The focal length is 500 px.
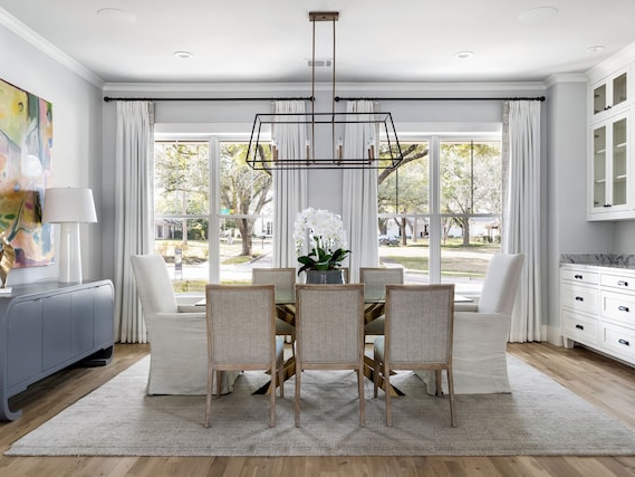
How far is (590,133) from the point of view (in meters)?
5.15

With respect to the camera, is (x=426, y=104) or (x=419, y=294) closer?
(x=419, y=294)

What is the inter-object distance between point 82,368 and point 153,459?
222 cm

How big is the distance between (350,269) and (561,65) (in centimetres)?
294

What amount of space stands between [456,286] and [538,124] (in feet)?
6.50

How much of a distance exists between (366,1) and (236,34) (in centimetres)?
118

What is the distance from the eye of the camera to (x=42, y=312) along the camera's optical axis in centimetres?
345

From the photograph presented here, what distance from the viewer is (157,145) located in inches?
227

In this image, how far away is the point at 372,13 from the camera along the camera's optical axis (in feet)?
12.4

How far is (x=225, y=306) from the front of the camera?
298cm

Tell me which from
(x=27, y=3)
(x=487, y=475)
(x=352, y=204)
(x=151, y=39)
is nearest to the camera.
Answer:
(x=487, y=475)

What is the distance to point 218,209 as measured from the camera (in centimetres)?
570

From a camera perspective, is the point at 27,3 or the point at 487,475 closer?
the point at 487,475

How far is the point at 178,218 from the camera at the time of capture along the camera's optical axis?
5.73m

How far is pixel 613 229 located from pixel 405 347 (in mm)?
3466

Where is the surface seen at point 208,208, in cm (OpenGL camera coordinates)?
(-124, 34, -572)

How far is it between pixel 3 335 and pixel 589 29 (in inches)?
189

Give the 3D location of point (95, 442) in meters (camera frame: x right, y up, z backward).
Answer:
(-1.21, -1.11, -2.76)

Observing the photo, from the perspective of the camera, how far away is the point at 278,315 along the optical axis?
3.52 m

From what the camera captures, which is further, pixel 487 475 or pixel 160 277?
pixel 160 277

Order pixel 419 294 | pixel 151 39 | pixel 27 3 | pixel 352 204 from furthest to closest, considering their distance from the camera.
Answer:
pixel 352 204, pixel 151 39, pixel 27 3, pixel 419 294

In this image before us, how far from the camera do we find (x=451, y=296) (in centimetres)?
297

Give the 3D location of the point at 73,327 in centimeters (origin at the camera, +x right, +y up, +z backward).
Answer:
(-188, -69, -388)
